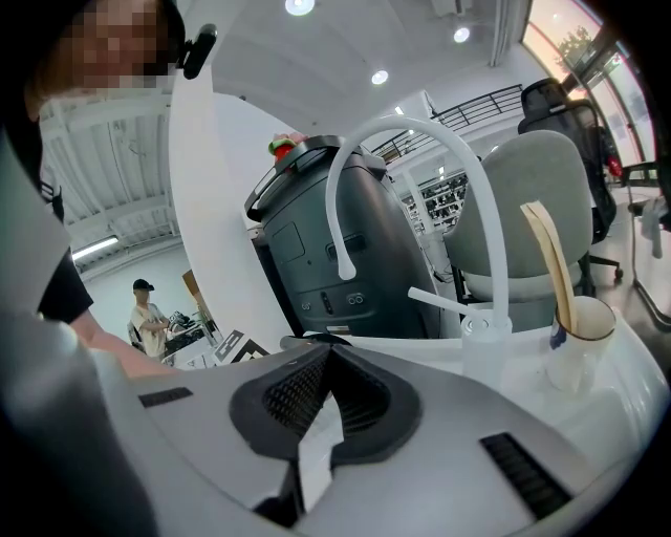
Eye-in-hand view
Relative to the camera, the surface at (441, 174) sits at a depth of 407 cm.
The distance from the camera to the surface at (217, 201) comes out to 54 cm.
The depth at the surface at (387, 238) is 44 cm.
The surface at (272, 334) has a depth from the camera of 60 cm.
